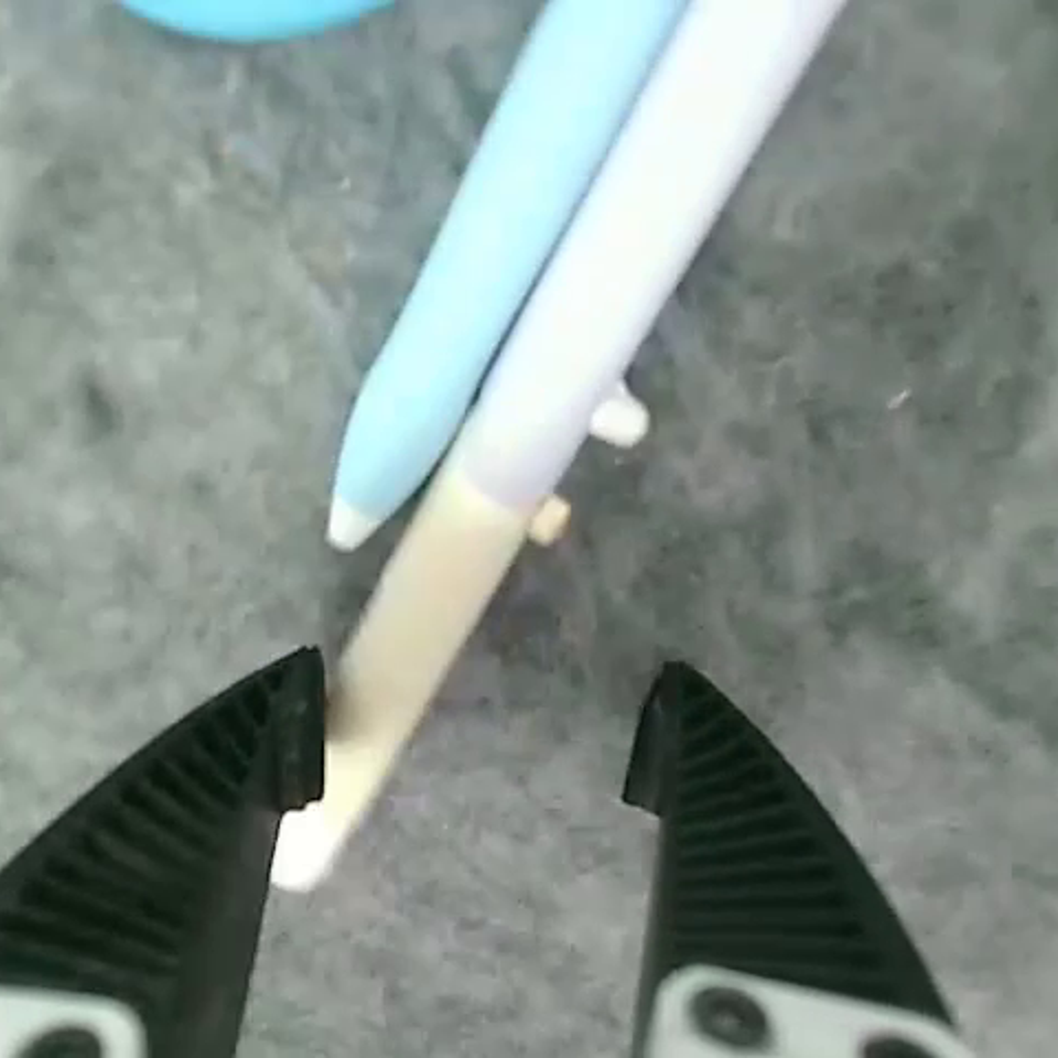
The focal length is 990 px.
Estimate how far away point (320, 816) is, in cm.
12.9
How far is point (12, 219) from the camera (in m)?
0.10
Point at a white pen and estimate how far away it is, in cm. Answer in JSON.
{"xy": [730, 67], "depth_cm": 9.0}
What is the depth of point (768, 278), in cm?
10.4
